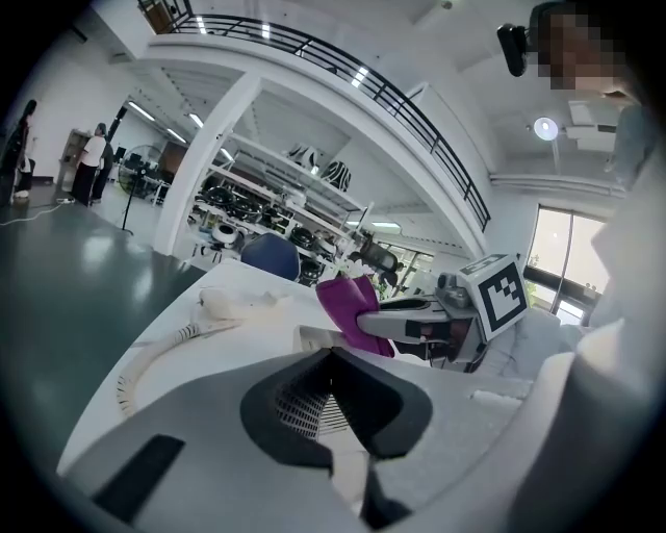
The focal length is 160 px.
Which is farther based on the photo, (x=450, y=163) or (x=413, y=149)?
(x=450, y=163)

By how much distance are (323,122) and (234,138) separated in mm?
1381

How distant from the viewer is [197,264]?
5.496 ft

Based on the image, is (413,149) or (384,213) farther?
(384,213)

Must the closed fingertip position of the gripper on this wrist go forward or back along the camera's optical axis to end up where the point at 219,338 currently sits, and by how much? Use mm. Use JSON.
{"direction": "forward", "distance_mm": 85}

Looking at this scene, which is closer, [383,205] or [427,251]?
[383,205]

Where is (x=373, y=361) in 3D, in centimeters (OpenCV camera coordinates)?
(2.5, 5.5, 8.3)

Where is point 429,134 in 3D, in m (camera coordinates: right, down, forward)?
(1.657, -2.245, 1.912)

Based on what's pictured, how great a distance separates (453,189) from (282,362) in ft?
10.11

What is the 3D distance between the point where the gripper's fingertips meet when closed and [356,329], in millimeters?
91

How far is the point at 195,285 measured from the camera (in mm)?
268

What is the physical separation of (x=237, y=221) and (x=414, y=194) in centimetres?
289.6

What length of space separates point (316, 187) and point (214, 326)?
6.958ft

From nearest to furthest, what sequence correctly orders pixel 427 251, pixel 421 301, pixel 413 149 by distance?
pixel 421 301 → pixel 413 149 → pixel 427 251

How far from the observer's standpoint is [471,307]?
123 millimetres

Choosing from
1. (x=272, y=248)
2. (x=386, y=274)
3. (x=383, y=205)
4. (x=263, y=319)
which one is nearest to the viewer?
(x=263, y=319)

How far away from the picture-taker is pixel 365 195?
3.63 metres

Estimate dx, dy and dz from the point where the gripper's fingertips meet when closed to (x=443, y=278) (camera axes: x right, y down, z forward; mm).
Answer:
(139, -40, 69)

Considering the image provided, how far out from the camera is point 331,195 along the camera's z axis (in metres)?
1.97

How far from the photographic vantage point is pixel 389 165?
73.57 inches

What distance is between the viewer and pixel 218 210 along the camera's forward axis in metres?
1.45

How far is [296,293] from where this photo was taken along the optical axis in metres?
0.52

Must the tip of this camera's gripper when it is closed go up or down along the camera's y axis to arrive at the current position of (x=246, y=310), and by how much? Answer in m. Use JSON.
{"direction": "down", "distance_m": 0.026}

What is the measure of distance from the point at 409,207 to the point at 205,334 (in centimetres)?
371.2

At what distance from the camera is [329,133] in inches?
83.10

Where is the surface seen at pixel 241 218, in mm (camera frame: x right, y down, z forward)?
(-945, -533, 1507)

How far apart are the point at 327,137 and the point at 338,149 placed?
0.29 metres
